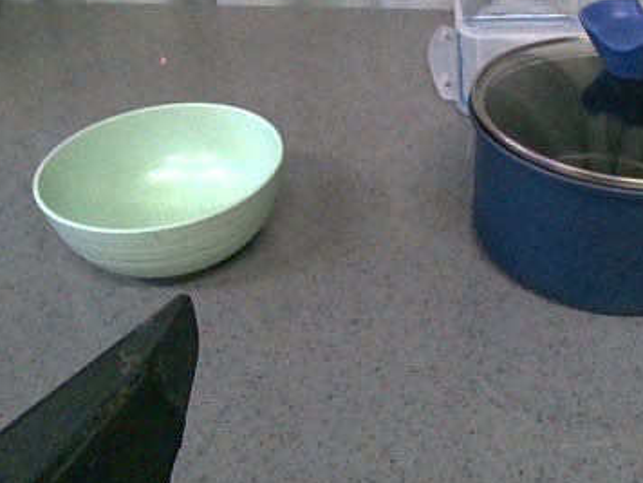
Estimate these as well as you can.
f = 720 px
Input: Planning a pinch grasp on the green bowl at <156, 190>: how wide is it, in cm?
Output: roughly 12.6 centimeters
